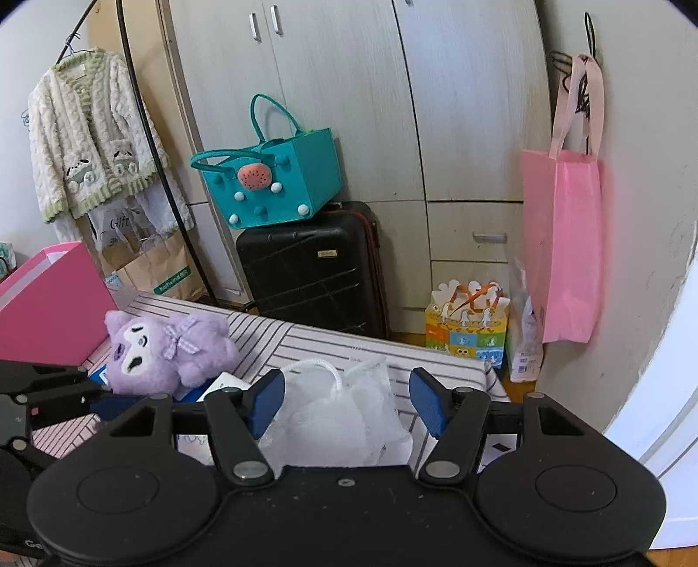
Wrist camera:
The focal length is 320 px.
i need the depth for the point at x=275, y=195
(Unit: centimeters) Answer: Roughly 75.6 cm.
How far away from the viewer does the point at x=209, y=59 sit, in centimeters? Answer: About 73.5 cm from the camera.
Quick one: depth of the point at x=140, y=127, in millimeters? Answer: Estimated at 922 mm.
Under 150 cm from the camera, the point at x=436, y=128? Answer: yes
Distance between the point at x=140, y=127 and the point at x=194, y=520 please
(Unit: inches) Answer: Somewhere around 53.5 in.
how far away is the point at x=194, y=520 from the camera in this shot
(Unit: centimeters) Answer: The camera is 3.9 cm from the point at x=194, y=520.
